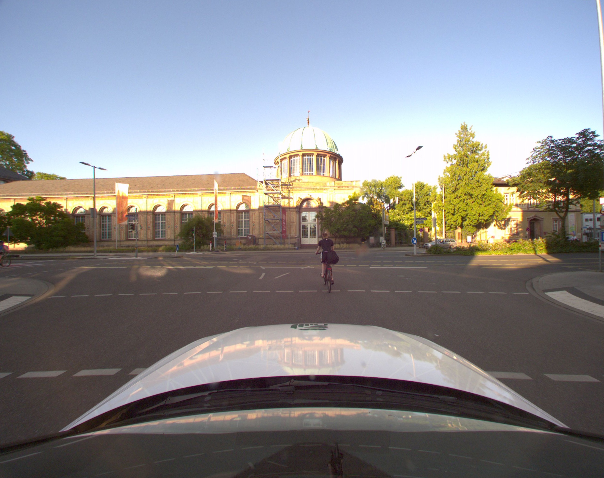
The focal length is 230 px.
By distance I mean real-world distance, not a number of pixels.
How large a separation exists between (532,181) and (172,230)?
4671 cm

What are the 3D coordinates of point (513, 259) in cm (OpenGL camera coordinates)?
(1367, -145, -1494)

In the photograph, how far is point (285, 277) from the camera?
9.30m

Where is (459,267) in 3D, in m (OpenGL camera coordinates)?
(8.07, -1.54, -11.90)

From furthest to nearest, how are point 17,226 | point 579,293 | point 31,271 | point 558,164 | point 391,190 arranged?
point 391,190 → point 17,226 → point 558,164 → point 31,271 → point 579,293

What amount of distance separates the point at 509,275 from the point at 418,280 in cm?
456

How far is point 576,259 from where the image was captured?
579 inches

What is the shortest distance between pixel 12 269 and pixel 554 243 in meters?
40.3

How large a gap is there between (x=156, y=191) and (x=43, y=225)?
691 inches

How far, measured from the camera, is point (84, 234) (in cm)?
3802

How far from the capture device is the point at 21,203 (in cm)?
4033

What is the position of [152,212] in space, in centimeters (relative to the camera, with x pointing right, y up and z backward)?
(-2630, 430, -3864)

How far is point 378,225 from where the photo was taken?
127 ft

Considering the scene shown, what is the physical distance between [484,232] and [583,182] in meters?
23.1

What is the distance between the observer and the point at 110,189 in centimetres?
4072

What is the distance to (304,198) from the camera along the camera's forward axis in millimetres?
35734

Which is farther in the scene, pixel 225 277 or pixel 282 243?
pixel 282 243

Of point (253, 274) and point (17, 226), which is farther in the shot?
point (17, 226)

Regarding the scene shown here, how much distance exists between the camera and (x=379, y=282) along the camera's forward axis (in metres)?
7.95

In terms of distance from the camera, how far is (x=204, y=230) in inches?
1288

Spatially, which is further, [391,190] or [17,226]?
[391,190]

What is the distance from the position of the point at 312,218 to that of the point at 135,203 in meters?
30.5

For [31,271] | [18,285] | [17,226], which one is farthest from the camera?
[17,226]
